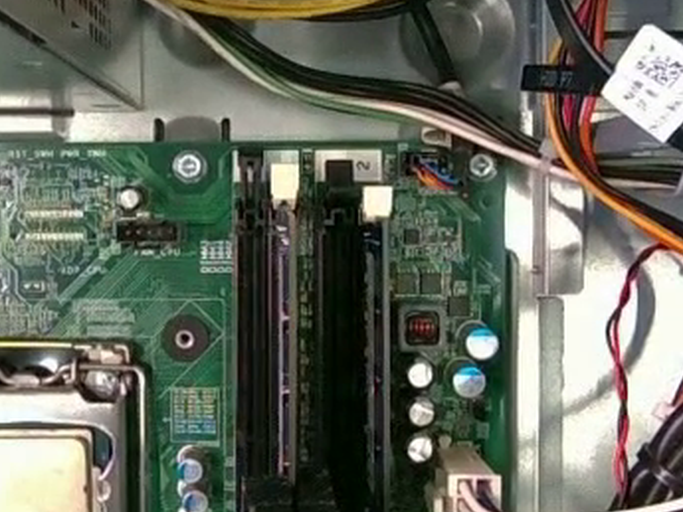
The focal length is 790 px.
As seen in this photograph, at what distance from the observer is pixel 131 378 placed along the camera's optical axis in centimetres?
19.3

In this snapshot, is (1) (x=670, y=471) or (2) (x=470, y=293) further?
(2) (x=470, y=293)

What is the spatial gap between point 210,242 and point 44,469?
69mm

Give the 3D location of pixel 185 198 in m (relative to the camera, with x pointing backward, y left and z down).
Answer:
(-0.193, 0.039, -0.014)

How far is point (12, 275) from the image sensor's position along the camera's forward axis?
7.49 inches

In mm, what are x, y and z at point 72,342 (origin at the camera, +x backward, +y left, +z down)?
(-191, 67, 22)

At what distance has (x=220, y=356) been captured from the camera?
19.6 cm

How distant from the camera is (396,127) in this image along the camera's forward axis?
0.20m

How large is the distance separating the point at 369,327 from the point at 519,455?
5.5 cm

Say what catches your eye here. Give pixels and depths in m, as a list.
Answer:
- processor socket (34, 493): 0.189 m

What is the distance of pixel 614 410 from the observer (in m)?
0.22

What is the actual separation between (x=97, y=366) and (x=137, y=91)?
7.0 centimetres

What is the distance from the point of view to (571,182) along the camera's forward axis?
203 millimetres

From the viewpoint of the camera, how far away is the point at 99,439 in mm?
192

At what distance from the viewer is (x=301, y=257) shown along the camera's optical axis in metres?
0.19

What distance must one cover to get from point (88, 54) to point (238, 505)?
11.6 cm

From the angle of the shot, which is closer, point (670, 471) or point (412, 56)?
point (670, 471)
